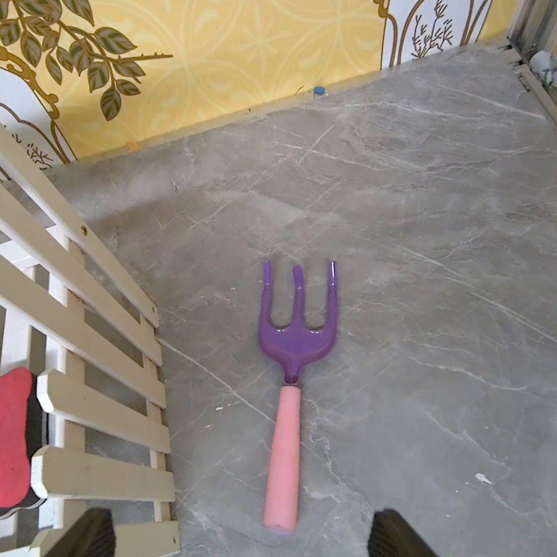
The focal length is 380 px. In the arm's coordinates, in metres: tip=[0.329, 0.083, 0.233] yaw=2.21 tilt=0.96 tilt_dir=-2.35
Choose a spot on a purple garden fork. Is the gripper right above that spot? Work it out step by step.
Purple garden fork: at (296, 345)
Where the gripper would land: (295, 528)
Offset right in the picture ≈ 0.008 m
Offset up in the picture ≈ 0.136 m
Picture right, in the arm's axes = (cos(yaw), sin(yaw)) = (cos(2.21), sin(2.21)) = (-0.597, 0.803)
Picture up, in the arm's axes = (-sin(yaw), cos(yaw)) = (-0.803, -0.597)
Move = offset right × picture right + offset up × picture up = 0.008 × (-0.597, 0.803) + 0.136 × (-0.803, -0.597) = (-0.114, -0.075) m
Target = tip + move = (0.329, 0.083) + (-0.114, -0.075) = (0.215, 0.008) m
Length of the move = √((-0.114)² + (-0.075)²) = 0.136 m
Lined up (within 0.02 m)? 0.136 ≥ 0.02, so no
